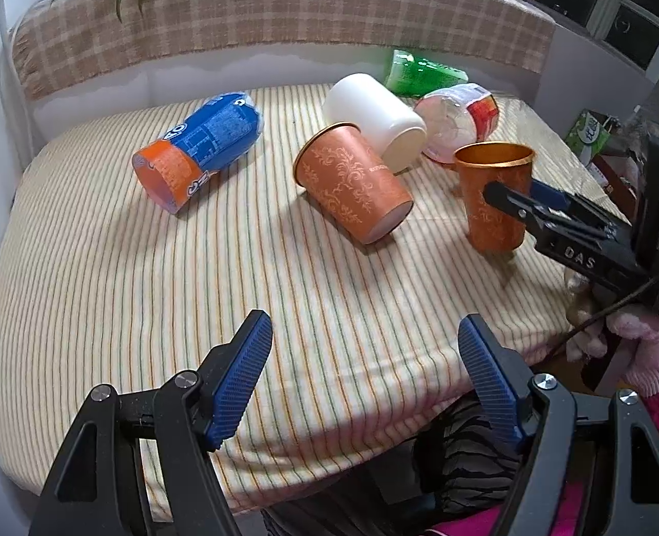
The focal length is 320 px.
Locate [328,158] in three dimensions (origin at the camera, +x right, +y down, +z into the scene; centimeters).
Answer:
(-0.2, -8.1, 22.5)

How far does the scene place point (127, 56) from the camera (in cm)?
28.3

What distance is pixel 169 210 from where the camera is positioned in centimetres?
24.9

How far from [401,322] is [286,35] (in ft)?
1.25

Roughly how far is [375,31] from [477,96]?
192 mm

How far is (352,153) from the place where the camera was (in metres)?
0.22

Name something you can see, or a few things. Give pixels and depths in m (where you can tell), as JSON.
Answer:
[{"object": "white cup", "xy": [376, 119], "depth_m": 0.256}, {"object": "blue-orange cup", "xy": [199, 150], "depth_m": 0.231}, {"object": "striped cloth", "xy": [156, 296], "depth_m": 0.214}, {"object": "green cup", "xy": [420, 73], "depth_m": 0.359}, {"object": "red-labelled clear cup", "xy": [459, 121]}]

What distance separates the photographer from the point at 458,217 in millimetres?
284

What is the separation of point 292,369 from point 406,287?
10.7 cm

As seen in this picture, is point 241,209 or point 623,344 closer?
point 623,344

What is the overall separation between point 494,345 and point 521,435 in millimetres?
35

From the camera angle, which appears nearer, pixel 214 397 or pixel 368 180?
pixel 214 397

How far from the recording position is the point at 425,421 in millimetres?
216

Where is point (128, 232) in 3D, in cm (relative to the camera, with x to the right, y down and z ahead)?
(-18.1, -2.6, 23.9)

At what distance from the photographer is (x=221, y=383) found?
80 millimetres

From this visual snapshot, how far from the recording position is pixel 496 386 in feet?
0.25

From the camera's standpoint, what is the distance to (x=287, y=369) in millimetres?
199

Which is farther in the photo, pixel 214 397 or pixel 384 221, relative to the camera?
pixel 384 221
